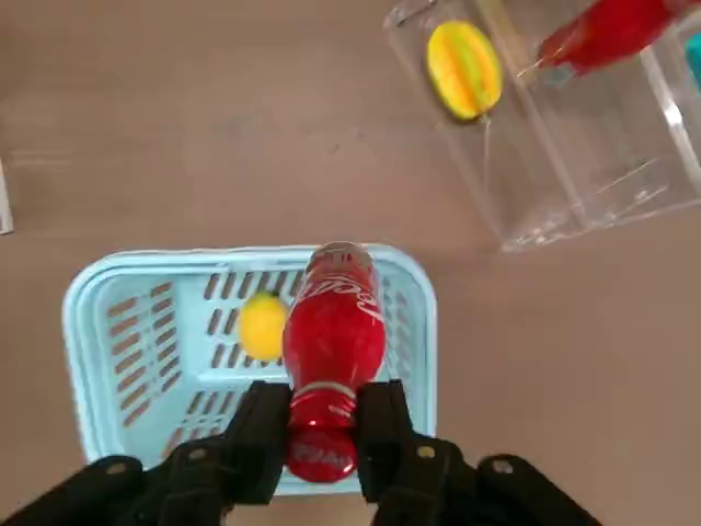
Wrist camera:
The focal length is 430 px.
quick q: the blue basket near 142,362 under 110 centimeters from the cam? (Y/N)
Y.

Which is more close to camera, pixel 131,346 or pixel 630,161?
pixel 131,346

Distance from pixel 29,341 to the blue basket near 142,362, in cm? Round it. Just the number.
22

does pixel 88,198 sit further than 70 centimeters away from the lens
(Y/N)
N.

